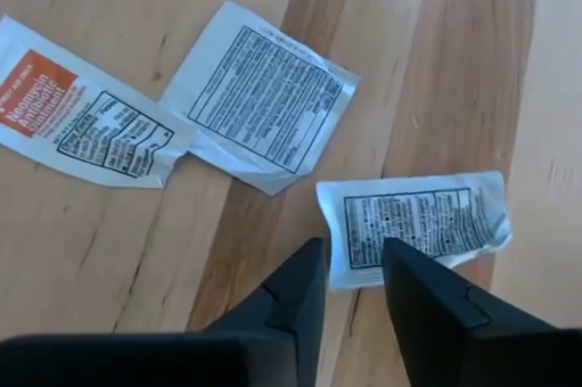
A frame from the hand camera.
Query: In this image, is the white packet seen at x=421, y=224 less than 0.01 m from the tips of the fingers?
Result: no
